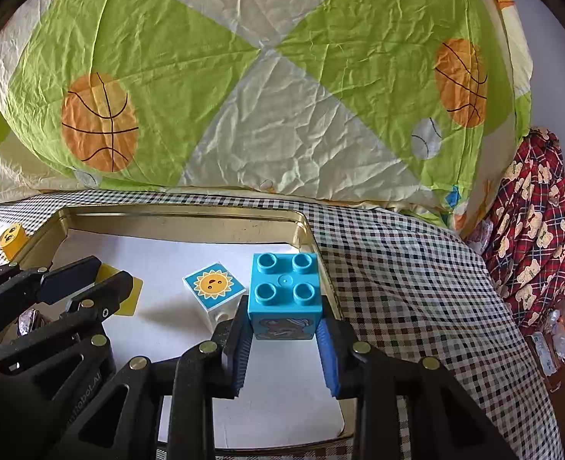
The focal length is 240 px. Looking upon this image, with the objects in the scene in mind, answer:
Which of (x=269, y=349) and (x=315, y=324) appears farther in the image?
(x=269, y=349)

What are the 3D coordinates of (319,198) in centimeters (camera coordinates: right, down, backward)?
(5.4, -4.7, -34.4)

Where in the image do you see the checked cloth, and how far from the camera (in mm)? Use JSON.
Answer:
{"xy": [414, 284], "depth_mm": 235}

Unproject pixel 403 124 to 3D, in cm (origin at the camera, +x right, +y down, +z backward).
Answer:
(17.4, -15.3, -28.3)

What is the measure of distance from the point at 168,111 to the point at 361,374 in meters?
0.323

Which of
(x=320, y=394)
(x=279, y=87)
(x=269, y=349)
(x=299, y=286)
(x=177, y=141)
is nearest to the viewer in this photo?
(x=299, y=286)

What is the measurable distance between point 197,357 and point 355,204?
33.2cm

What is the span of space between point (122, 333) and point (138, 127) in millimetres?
256

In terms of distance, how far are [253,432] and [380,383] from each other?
0.314ft

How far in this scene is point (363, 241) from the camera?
28.6 cm

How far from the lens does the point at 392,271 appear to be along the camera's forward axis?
25.0cm

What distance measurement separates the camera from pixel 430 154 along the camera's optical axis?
0.307 metres

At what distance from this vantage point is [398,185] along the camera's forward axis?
335 millimetres

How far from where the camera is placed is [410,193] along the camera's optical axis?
340mm

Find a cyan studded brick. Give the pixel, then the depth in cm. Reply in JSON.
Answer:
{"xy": [284, 284], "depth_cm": 10.1}

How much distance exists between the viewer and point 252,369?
13.5 centimetres

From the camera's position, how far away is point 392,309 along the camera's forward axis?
7.76 inches

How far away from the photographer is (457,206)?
1.130ft

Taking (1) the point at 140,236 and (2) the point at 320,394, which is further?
(1) the point at 140,236
